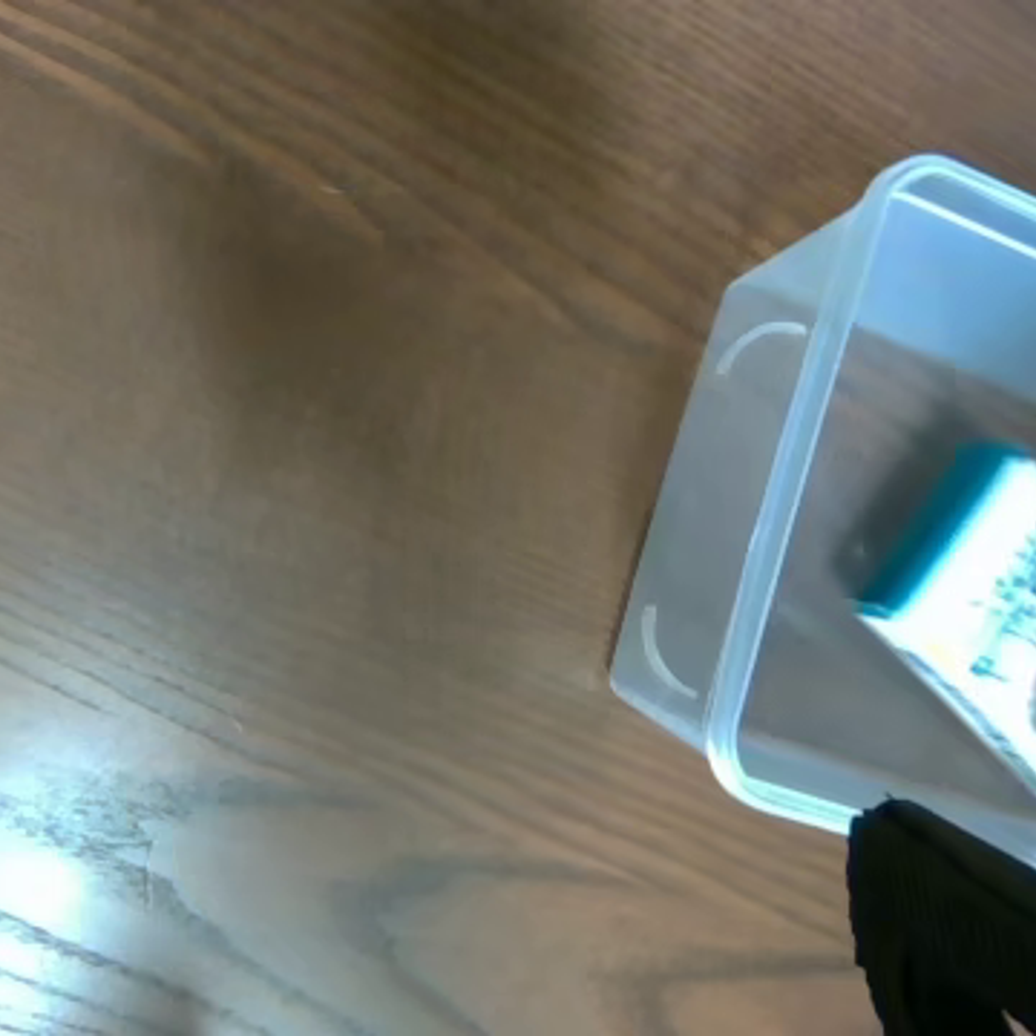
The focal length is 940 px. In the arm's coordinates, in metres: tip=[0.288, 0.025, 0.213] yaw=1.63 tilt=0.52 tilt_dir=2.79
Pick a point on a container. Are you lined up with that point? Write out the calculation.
Container: pixel (962, 320)
Spot straight below the gripper: (259, 630)
Error right in the image ≈ 0.252 m
Error up in the image ≈ 0.112 m
Image right, in the arm's axes = (cos(yaw), sin(yaw)) = (cos(1.63), sin(1.63)) = (-0.059, 0.998)
Image up, in the arm's axes = (-sin(yaw), cos(yaw)) = (-0.998, -0.059)
Move = error right × image right + error up × image up = 0.252 × (-0.059, 0.998) + 0.112 × (-0.998, -0.059) = (-0.127, 0.245) m
New position = tip + move = (0.288, 0.025) + (-0.127, 0.245) = (0.161, 0.270) m
Length of the move = √((-0.127)² + 0.245²) = 0.276 m
Lined up (within 0.02 m)? 0.276 ≥ 0.02, so no
